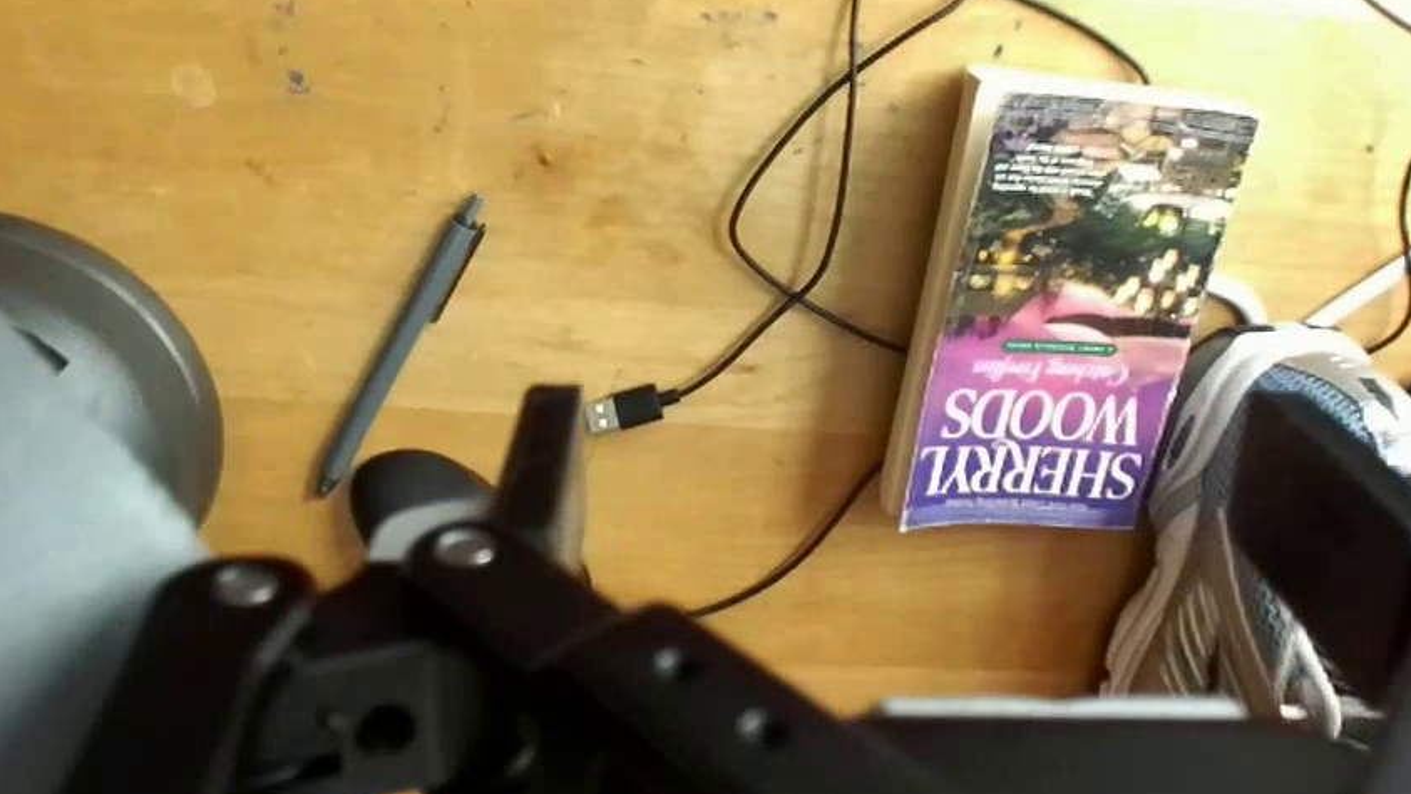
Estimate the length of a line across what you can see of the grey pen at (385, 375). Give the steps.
True size ≈ 13.7 cm
Endpoints: (321, 495), (481, 199)
Size in the image = √((481 - 321)² + (495 - 199)²) = 336 px
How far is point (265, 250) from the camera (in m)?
0.461
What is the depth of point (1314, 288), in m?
0.494
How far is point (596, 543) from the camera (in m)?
0.514
